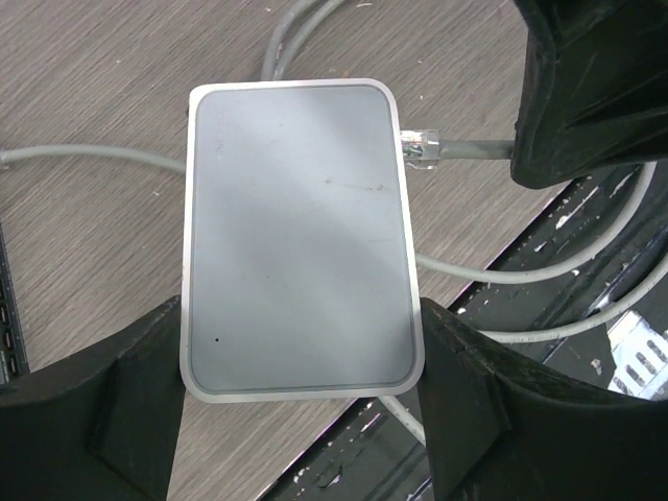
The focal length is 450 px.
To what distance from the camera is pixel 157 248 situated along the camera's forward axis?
26.3 centimetres

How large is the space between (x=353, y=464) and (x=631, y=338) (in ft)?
0.636

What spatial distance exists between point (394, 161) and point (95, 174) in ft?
0.657

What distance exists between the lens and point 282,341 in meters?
0.125

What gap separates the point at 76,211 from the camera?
25.9 centimetres

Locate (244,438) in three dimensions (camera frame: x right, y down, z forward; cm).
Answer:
(-5.3, 11.2, 26.3)

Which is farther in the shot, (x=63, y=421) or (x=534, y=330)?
(x=534, y=330)

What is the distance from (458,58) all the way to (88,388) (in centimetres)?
29.3

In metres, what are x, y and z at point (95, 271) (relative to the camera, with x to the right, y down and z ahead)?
(-0.141, 0.013, 0.258)

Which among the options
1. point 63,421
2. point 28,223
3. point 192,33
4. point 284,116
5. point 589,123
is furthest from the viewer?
point 192,33

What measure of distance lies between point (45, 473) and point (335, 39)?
0.282 meters

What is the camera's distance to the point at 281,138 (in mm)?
144

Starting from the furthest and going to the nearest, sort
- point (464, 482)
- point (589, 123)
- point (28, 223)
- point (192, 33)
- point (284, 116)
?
point (192, 33)
point (28, 223)
point (284, 116)
point (589, 123)
point (464, 482)

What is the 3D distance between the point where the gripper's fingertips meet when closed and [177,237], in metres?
0.146

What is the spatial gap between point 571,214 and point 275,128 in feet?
0.754

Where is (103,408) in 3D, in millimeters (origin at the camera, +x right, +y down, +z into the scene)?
(-42, 29, 80)

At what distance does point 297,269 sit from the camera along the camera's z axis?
13.2cm

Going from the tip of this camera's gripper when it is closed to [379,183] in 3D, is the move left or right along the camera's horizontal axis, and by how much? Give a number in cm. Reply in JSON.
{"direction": "right", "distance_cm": 2.5}

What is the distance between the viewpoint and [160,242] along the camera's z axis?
0.866ft

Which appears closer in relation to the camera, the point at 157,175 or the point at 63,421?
the point at 63,421

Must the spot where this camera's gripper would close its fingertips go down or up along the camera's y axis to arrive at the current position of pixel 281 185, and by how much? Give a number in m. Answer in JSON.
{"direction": "up", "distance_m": 0.039}

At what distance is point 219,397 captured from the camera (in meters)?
0.121

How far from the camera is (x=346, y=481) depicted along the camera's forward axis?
0.268 m

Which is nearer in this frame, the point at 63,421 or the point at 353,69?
the point at 63,421

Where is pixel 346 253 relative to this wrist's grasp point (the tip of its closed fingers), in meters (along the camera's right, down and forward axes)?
(0.014, -0.018, -0.014)

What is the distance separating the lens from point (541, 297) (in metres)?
0.291

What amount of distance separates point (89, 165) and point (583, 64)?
0.258 meters
